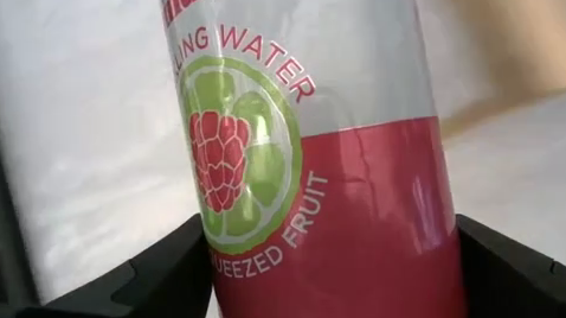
[request] To aim at the raspberry label seen at 242,125, where should the TCP go, across and up or down?
a. left 2 centimeters; down 4 centimeters
b. left 2 centimeters; up 4 centimeters
[reply] b.
[request] gap between jaw tips and the pink-and-white canned beverage seen at 310,121?
a. 10 centimeters
b. 5 centimeters
[reply] b.
